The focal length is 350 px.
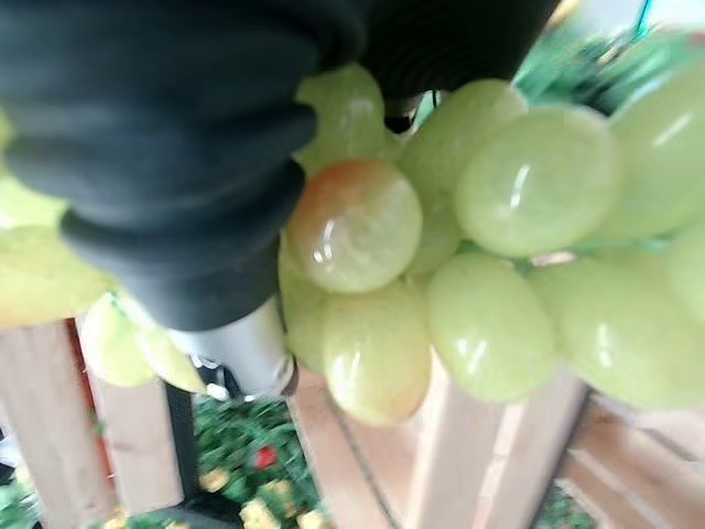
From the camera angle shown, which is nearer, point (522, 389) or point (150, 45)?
point (150, 45)

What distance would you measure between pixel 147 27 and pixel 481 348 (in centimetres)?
7.6

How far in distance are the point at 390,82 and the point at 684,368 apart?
86 millimetres

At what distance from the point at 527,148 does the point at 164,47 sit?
2.34 inches

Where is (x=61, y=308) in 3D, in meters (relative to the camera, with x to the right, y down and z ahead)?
(-0.071, 0.007, 0.090)

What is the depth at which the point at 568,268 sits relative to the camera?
7.8 cm

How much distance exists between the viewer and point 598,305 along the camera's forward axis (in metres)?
0.071

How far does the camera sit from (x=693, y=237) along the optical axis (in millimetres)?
66

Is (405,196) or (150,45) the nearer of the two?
(150,45)

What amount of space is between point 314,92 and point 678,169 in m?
0.070

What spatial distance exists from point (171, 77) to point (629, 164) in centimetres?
7.7

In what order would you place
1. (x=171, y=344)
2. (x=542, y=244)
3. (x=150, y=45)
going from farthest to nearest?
(x=171, y=344)
(x=542, y=244)
(x=150, y=45)

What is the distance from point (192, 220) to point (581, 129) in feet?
0.218

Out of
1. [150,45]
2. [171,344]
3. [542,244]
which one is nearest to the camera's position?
[150,45]

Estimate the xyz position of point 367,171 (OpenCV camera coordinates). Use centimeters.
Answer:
(0.6, -2.2, 6.9)

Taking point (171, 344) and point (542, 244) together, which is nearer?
point (542, 244)

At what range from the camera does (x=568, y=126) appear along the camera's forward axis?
6.1 centimetres

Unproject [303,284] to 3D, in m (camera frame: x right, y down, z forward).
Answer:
(-0.009, 0.001, 0.091)

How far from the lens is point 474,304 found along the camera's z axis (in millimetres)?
76

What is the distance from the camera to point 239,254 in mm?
57

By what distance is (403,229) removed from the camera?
0.070 metres

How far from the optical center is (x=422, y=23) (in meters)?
0.069

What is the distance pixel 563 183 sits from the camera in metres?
0.061
